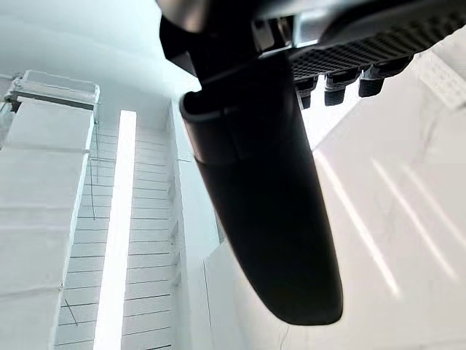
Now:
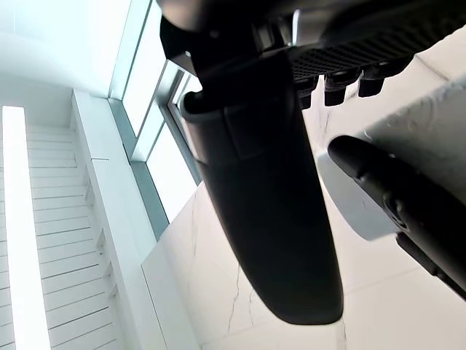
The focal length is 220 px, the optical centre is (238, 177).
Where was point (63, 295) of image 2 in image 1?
[138, 272]
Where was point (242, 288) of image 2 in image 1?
hidden
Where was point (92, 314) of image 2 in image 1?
[156, 296]
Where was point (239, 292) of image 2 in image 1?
hidden
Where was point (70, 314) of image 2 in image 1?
[140, 290]
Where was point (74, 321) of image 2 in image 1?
[142, 297]
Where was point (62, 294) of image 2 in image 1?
[137, 271]
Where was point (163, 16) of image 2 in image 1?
on the gripper
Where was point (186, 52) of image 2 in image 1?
on the gripper
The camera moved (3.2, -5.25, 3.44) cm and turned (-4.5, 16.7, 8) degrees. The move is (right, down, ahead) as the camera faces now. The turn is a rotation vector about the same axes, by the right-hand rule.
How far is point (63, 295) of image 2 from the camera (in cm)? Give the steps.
Match in image 1: (138, 272)
Lens distortion: small
Without the rotation = (138, 272) rotated by (4.5, -16.7, -8) degrees = (69, 288)
Shift in y = 288 - 295 = -7 px, too small to triangulate
Estimated depth ≈ 172.0 cm
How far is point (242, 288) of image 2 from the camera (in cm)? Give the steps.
Match in image 1: hidden, so can't triangulate
Estimated depth ≈ 100.8 cm
